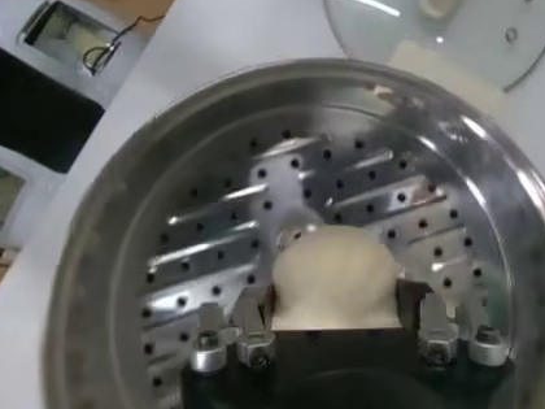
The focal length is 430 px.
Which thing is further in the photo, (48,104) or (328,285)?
(48,104)

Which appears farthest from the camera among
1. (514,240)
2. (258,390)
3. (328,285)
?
(514,240)

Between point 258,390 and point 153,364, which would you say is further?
point 153,364

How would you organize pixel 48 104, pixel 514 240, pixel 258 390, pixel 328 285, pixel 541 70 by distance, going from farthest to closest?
1. pixel 48 104
2. pixel 541 70
3. pixel 514 240
4. pixel 328 285
5. pixel 258 390

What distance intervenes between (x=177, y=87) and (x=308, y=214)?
0.254 m

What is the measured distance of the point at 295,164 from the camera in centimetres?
31.2

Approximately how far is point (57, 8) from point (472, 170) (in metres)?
1.109

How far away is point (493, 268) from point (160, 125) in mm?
241

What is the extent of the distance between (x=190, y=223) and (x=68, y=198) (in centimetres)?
22.8

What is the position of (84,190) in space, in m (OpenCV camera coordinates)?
(-0.194, -0.015, 0.477)

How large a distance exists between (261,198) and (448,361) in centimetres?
18.7

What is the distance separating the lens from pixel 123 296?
0.301 meters

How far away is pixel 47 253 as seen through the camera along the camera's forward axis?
0.472 meters

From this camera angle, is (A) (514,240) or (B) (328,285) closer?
(B) (328,285)

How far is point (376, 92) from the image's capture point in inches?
10.11

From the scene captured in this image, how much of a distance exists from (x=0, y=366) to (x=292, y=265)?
15.01 inches

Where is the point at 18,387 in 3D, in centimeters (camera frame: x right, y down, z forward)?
(-24.8, 18.0, 46.0)

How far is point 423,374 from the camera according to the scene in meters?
0.143

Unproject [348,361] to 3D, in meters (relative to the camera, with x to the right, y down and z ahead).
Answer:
(0.027, 0.056, 0.152)

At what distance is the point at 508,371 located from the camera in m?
0.145

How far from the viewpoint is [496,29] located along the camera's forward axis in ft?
1.510

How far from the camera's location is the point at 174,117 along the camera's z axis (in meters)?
0.245

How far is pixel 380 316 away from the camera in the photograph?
0.726ft
